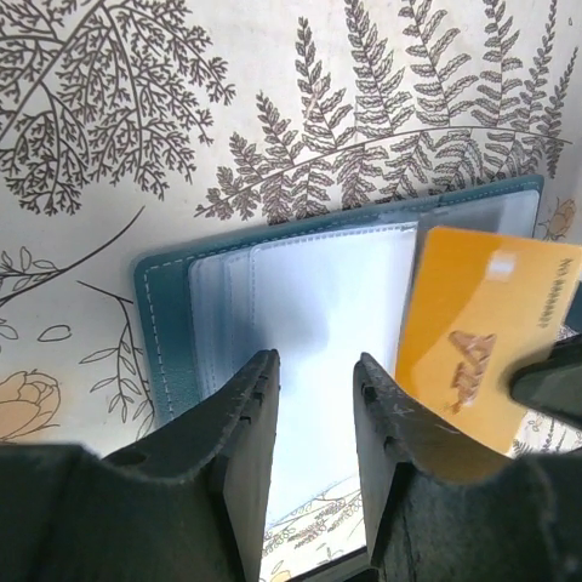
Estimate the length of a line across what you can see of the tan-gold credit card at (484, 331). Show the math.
Real size ≈ 5.1 cm
Edges: (409, 306), (548, 352)
Size in the image = √((548 - 409)² + (352 - 306)²) = 146 px
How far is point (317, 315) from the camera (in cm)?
15.7
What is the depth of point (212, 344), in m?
0.142
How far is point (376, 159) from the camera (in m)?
0.157
